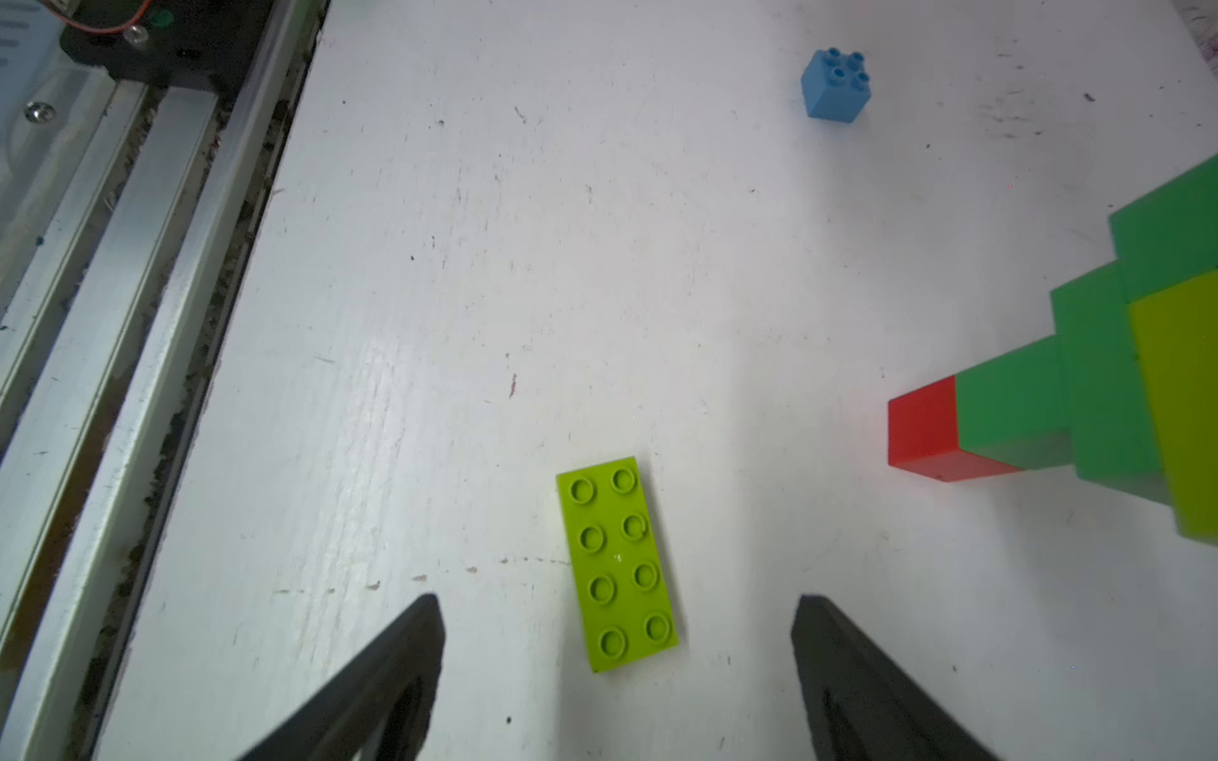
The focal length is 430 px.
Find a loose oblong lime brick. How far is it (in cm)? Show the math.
Location: (616, 559)
Opposite edges: (573, 573), (659, 556)
Size in pixels = sqrt((659 - 573)^2 + (573 - 556)^2) = 88 px
Actual size ≈ 3.2 cm
Distance from the camera = focal length * actual size / size in pixels = 430 * 3.2 / 88 = 15.6 cm
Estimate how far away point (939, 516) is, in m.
0.205
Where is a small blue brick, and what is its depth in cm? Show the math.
Location: (835, 87)
Opposite edges: (800, 80), (870, 89)
Size in pixels = sqrt((870 - 800)^2 + (89 - 80)^2) = 71 px
Actual size ≈ 4.2 cm
Distance from the camera = focal length * actual size / size in pixels = 430 * 4.2 / 71 = 25.4 cm
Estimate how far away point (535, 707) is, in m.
0.155
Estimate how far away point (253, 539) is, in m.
0.156
